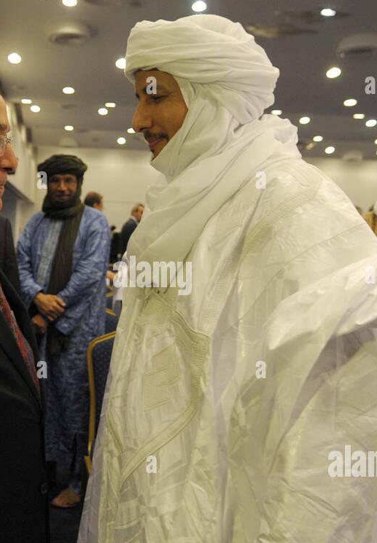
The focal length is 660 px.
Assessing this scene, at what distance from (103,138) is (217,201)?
14.1 metres

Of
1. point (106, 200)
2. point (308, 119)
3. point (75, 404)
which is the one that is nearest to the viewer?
point (75, 404)

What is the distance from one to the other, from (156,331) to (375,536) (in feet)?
1.72

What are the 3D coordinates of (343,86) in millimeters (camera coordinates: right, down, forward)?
(2438, -2909, 10785)

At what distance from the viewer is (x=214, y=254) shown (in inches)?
46.9

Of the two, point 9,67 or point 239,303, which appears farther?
point 9,67

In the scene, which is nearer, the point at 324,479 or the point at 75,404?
the point at 324,479

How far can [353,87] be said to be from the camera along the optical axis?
1090 centimetres

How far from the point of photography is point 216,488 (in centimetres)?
107

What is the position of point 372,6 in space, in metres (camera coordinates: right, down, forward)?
(2.03, -2.91, 7.61)

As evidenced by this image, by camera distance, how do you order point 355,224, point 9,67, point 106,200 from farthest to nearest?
point 106,200
point 9,67
point 355,224

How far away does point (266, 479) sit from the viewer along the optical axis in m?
1.05

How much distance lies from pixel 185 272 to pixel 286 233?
0.67ft

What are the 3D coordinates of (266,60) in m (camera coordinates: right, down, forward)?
(0.15, -0.41, 1.32)

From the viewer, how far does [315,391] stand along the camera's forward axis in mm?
997

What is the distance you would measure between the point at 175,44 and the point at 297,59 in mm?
8799

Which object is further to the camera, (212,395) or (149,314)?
(149,314)

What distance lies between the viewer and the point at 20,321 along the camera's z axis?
4.50 feet

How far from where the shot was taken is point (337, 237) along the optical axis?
1.11 m

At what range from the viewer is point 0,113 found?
1219 mm

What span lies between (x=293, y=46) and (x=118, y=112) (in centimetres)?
447

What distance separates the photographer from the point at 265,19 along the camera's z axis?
803 centimetres

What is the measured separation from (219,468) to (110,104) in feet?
37.8
